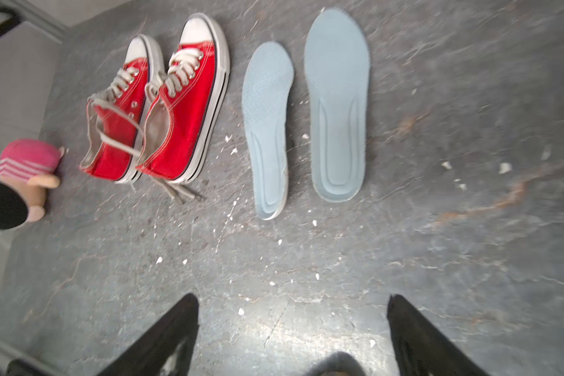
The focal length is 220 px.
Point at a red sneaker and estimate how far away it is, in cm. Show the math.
Location: (189, 95)
Endpoints: (158, 178), (208, 17)
Apparent span = √((208 − 158)² + (178 − 17)²) = 169 px
Physical span ≈ 23.9 cm
Distance = focal length × physical span ÷ apparent span = 220 × 23.9 ÷ 169 = 31.1 cm
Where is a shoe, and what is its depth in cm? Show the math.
Location: (118, 106)
Endpoints: (104, 178), (137, 35)
Apparent span = √((137 − 104)² + (178 − 35)²) = 147 px
Physical span ≈ 24.1 cm
Distance = focal length × physical span ÷ apparent span = 220 × 24.1 ÷ 147 = 36.1 cm
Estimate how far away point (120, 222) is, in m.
0.396
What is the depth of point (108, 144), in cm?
34.8
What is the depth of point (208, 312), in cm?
30.4
